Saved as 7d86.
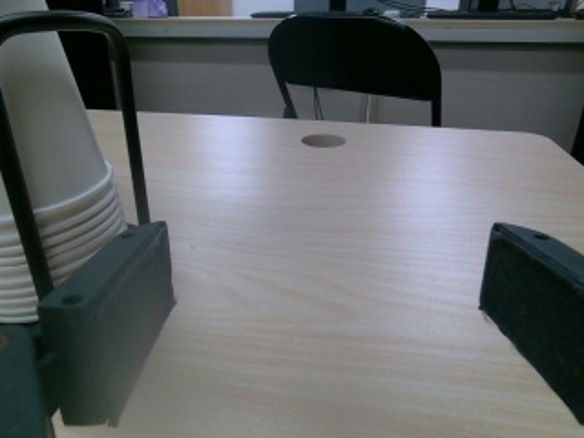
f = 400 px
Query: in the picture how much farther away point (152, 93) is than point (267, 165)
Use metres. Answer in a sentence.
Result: The gap is 1.30 meters.
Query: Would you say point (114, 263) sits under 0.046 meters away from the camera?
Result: No
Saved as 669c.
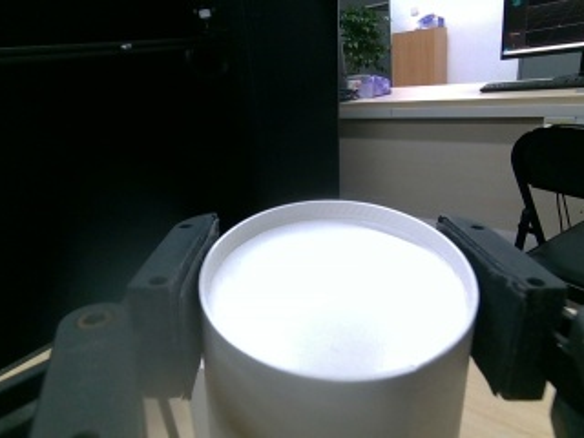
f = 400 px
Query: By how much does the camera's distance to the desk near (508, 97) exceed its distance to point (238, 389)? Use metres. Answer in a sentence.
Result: It's 1.26 meters deeper.
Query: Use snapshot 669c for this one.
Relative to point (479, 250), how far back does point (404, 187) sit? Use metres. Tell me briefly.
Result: Around 1.60 meters deeper.
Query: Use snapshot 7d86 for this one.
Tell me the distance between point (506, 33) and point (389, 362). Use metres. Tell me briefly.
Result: Close to 1.40 meters.
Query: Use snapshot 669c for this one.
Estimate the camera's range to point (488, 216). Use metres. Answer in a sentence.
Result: It's roughly 1.51 meters from the lens.
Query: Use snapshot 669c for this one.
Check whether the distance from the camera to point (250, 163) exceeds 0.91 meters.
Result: Yes
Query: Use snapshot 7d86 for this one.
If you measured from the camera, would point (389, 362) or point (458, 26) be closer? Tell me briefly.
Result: Going with point (389, 362).
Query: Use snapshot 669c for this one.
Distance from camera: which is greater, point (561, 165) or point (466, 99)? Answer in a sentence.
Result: My answer is point (466, 99).
